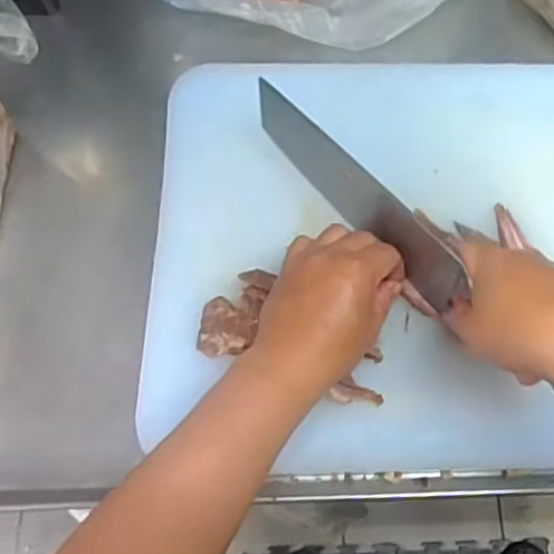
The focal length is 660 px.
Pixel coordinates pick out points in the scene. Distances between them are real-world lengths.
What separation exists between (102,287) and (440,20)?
1.479ft

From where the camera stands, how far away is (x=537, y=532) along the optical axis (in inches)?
46.94

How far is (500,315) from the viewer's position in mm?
361

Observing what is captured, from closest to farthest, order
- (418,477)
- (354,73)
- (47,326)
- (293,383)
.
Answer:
(293,383) → (418,477) → (354,73) → (47,326)

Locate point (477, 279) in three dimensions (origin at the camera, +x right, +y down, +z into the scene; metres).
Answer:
(0.124, 0.002, 0.393)

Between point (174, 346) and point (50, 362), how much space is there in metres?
0.190

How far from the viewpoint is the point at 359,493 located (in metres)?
0.480

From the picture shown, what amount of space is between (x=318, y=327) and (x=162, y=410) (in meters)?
0.148

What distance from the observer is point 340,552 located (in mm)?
1231

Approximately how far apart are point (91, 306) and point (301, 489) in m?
0.317

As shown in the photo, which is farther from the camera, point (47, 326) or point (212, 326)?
point (47, 326)

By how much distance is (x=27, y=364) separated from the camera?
61.9cm

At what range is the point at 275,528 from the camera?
4.107 ft

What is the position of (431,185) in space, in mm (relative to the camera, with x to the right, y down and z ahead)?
(129, -76, 531)

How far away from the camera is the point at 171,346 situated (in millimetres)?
509

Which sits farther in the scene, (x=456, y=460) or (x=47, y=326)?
(x=47, y=326)

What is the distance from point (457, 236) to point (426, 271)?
0.046 meters

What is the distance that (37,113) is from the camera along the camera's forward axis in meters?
0.624

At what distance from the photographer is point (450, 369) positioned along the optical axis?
0.484 metres

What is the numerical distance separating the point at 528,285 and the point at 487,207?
0.582ft

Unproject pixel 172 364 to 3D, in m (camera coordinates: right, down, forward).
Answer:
(-0.076, 0.065, 0.505)

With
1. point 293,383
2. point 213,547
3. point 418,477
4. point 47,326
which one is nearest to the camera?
point 213,547

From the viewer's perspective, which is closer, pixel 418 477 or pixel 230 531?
pixel 230 531
